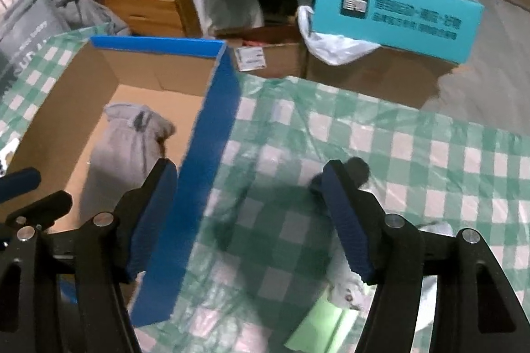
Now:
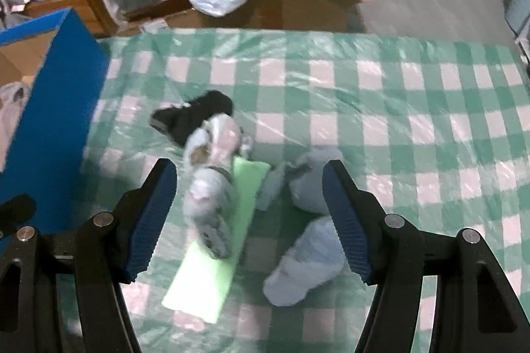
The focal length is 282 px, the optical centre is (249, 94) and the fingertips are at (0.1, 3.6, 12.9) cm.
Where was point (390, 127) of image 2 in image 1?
[480, 206]
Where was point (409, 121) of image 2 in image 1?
[492, 203]
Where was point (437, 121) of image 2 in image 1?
[510, 205]
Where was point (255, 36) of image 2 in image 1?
[392, 109]
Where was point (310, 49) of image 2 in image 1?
[433, 129]
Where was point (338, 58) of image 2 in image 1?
[452, 142]
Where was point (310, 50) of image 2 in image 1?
[433, 131]
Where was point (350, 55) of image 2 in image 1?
[462, 141]
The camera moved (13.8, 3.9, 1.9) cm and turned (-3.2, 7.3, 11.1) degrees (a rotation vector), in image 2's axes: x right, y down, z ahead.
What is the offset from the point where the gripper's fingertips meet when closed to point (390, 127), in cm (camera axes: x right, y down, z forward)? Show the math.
Match in image 1: (480, 206)
Lens distortion: too large to triangulate
Depth by eye ≈ 28.6 cm
Right of the camera ≈ 15.9 cm
Down from the camera ≈ 3.7 cm
Offset = (right, down, depth) - fingertips = (15.9, 3.7, 28.6) - (0.1, 3.6, 12.9) = (15.8, 0.1, 15.7) cm
Would closing now pinch that exact spot? no
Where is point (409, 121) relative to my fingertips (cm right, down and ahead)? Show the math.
Match in image 1: (492, 203)
Lens distortion: too large to triangulate
Depth by eye ≈ 28.5 cm
Right of the camera ≈ 18.4 cm
Down from the camera ≈ 3.1 cm
Offset = (right, down, depth) - fingertips = (18.4, 3.1, 28.5) - (0.1, 3.6, 12.9) = (18.3, -0.5, 15.6) cm
Would closing now pinch that exact spot? no
